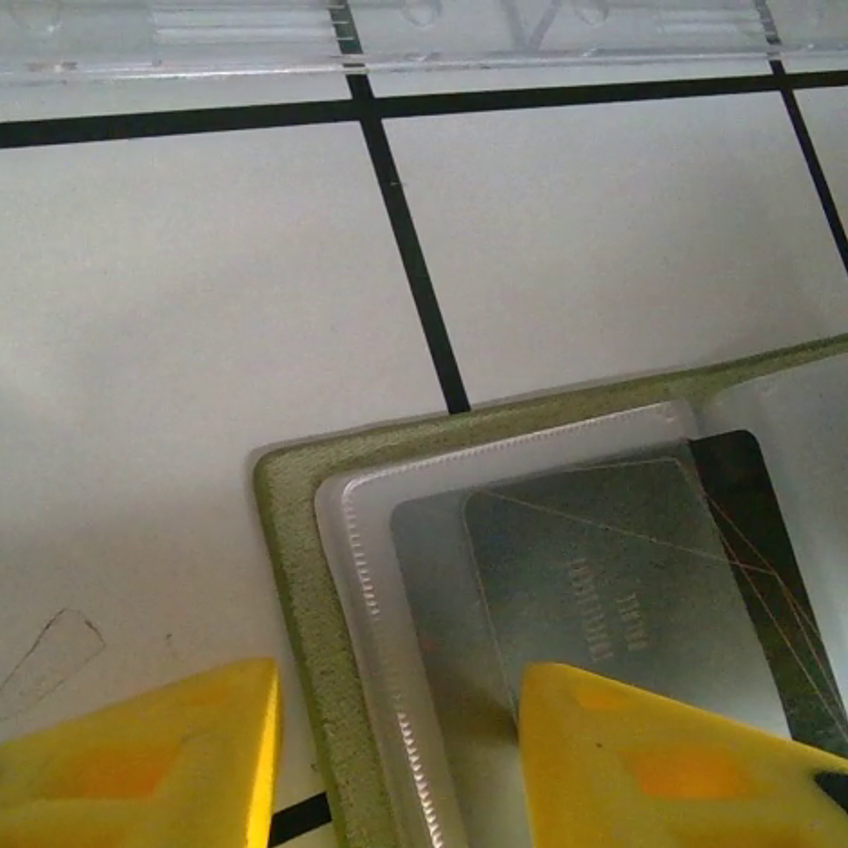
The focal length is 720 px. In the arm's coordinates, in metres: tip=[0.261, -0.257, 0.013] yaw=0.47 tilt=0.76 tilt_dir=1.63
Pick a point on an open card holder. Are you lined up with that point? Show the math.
Open card holder: pixel (290, 599)
Spot straight below the gripper: (396, 698)
Gap right in the image ~ -0.013 m
Gap up in the image ~ 0.012 m
Image right, in the arm's axes = (cos(yaw), sin(yaw)) = (cos(0.47), sin(0.47)) = (0.892, 0.453)
Image up, in the arm's axes = (-sin(yaw), cos(yaw)) = (-0.453, 0.892)
Move = gap right * image right + gap up * image up = -0.013 * (0.892, 0.453) + 0.012 * (-0.453, 0.892) = (-0.017, 0.005) m
Goal = tip + move = (0.261, -0.257) + (-0.017, 0.005) = (0.244, -0.252) m
Distance to move = sqrt((-0.017)**2 + 0.005**2) = 0.018 m
Lined up (within 0.02 m)? 0.018 < 0.02, so yes
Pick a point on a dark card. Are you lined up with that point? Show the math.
Dark card: pixel (763, 525)
Spot straight below the gripper: (396, 698)
Gap right in the image ~ 0.061 m
Gap up in the image ~ 0.024 m
Image right, in the arm's axes = (cos(yaw), sin(yaw)) = (cos(0.47), sin(0.47)) = (0.892, 0.453)
Image up, in the arm's axes = (-sin(yaw), cos(yaw)) = (-0.453, 0.892)
Move = gap right * image right + gap up * image up = 0.061 * (0.892, 0.453) + 0.024 * (-0.453, 0.892) = (0.044, 0.049) m
Goal = tip + move = (0.261, -0.257) + (0.044, 0.049) = (0.305, -0.208) m
Distance to move = sqrt(0.044**2 + 0.049**2) = 0.066 m
Lined up (within 0.02 m)? 0.066 >= 0.02, so no
